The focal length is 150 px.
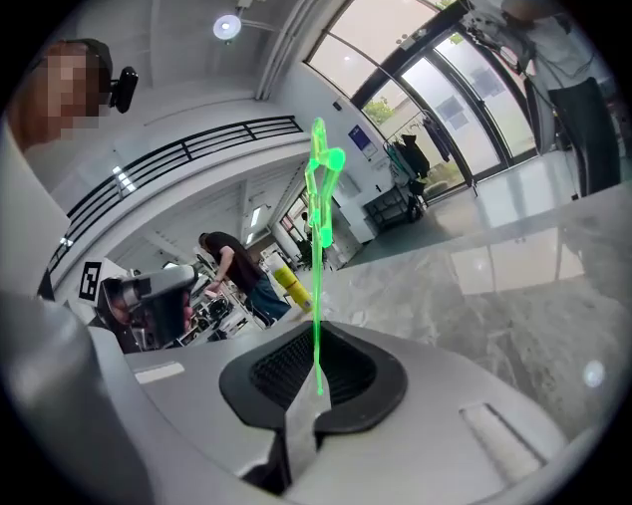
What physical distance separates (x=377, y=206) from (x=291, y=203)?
3.204 metres

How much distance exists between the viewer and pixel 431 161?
2.033 m

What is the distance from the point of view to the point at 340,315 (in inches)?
15.05

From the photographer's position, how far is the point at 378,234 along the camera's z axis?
311.3 centimetres

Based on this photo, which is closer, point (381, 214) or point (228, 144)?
point (228, 144)

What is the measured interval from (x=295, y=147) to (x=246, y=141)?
95.9cm

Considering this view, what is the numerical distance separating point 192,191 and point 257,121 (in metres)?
2.220

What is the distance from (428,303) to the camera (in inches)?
9.04

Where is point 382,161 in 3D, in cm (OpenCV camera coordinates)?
(126.1, -172.2, 244.6)

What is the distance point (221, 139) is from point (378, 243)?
3.557m

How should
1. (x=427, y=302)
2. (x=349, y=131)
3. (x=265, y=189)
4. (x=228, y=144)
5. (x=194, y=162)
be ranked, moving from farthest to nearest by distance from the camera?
(x=265, y=189) → (x=349, y=131) → (x=228, y=144) → (x=194, y=162) → (x=427, y=302)

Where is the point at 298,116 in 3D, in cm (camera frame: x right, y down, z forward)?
(-43.2, -332.0, 286.3)

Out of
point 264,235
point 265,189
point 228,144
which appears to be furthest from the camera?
point 264,235

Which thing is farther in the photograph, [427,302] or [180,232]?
[180,232]

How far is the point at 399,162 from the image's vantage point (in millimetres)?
2093

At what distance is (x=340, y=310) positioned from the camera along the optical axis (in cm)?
40.3

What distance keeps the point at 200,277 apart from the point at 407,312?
86.96 inches

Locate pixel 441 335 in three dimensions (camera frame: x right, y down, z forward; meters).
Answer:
(0.181, 0.122, 0.165)

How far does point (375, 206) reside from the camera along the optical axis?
3013 mm

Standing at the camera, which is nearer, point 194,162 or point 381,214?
point 194,162

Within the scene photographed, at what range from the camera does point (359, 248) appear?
3600mm

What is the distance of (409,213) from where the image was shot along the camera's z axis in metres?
2.421

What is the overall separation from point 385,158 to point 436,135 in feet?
3.320
